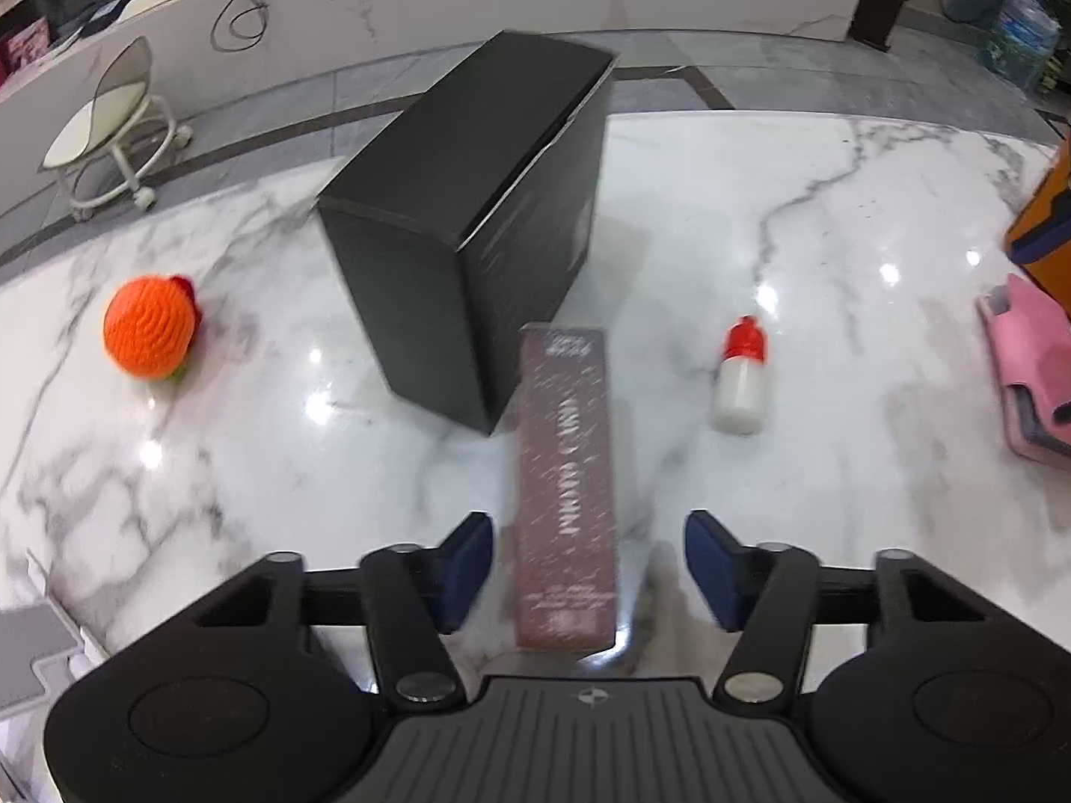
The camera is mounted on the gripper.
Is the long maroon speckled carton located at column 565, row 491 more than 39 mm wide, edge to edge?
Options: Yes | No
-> No
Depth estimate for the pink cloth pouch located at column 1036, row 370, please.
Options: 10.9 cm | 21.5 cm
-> 21.5 cm
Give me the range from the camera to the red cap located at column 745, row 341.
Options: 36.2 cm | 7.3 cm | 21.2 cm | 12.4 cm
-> 21.2 cm
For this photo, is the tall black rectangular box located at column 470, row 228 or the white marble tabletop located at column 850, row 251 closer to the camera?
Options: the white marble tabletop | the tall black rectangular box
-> the tall black rectangular box
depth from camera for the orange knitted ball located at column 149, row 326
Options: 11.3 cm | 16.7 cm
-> 16.7 cm
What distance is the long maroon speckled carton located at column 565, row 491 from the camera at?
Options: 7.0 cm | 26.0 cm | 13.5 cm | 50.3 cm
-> 13.5 cm
